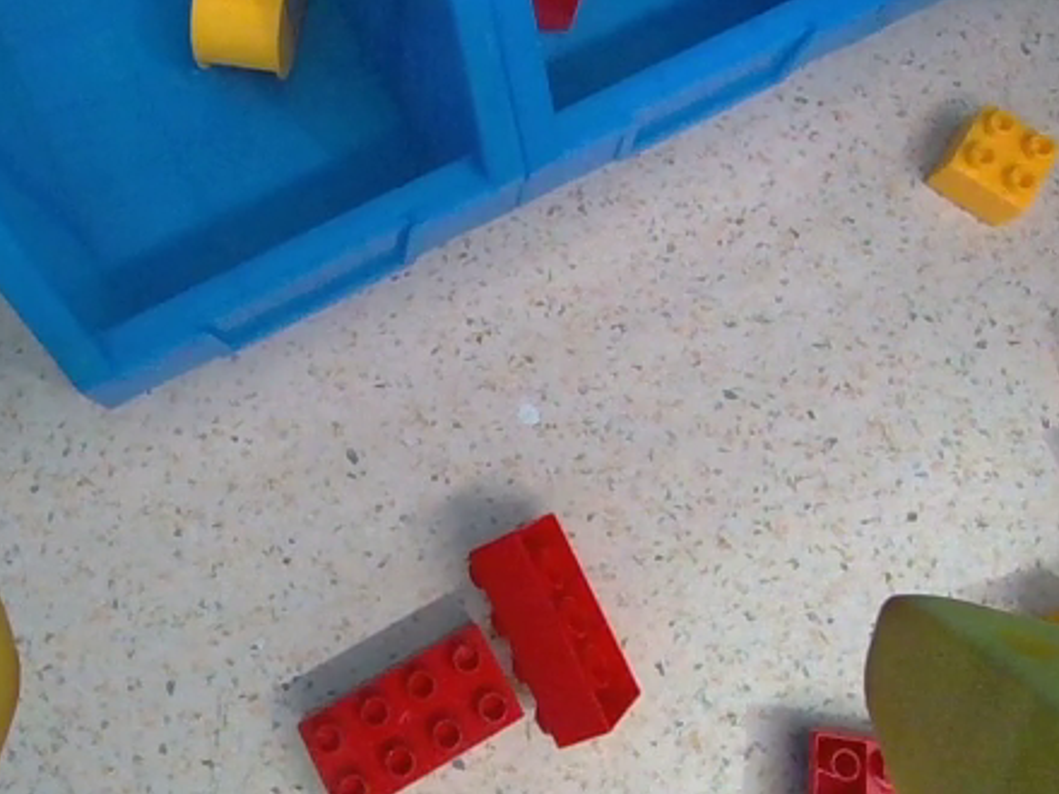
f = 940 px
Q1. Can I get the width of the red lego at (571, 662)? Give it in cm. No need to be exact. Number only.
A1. 3

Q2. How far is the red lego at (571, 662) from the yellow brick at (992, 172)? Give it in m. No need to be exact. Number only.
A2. 0.23

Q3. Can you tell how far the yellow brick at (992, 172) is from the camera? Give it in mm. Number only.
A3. 340

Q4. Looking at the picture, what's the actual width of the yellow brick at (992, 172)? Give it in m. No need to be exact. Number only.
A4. 0.03

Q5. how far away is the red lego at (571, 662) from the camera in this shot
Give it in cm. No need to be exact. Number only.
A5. 28

